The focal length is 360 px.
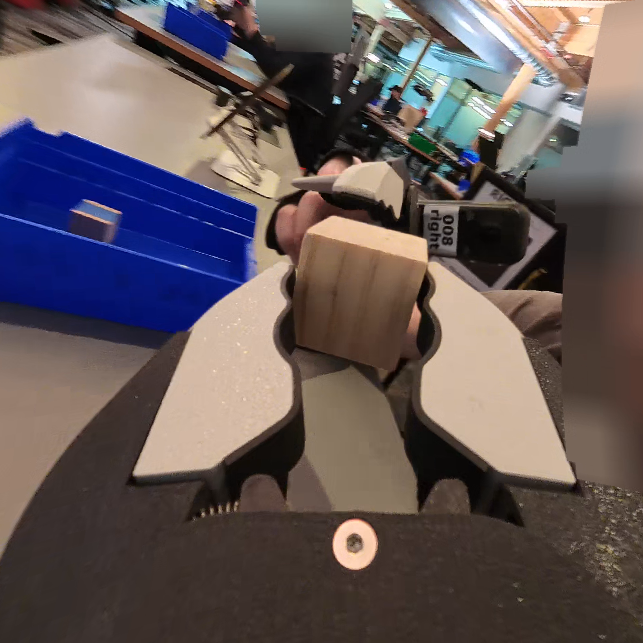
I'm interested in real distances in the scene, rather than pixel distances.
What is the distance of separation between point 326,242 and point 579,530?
86mm

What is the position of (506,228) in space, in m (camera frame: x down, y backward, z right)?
(-0.068, -0.245, 0.135)

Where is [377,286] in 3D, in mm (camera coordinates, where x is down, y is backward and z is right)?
(-11, -110, 18)

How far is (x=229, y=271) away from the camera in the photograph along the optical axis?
579mm

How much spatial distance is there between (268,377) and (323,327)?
41 mm

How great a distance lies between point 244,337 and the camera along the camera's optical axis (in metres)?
0.094

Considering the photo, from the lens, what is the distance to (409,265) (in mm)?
106

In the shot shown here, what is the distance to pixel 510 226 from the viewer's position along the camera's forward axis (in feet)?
0.798

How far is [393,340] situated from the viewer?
0.116 meters

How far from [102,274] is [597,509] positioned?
0.401 meters

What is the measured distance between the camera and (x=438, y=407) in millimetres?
74

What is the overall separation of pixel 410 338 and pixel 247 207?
1.021 ft

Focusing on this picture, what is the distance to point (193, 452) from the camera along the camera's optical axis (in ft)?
0.228

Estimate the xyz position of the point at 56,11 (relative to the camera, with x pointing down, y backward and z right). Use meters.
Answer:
(-3.174, -3.735, -2.661)

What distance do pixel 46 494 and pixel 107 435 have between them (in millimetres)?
11

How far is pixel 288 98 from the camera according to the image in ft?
6.319

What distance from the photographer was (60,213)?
500mm

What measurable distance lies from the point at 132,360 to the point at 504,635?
1.337ft
